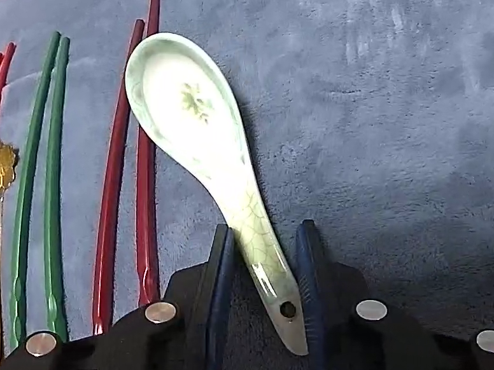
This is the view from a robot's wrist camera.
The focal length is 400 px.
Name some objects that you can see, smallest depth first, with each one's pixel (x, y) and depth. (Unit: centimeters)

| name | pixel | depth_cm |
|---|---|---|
| green chopstick | [56, 321] | 13.1 |
| dark red chopstick | [102, 297] | 13.1 |
| green chopstick | [16, 331] | 13.3 |

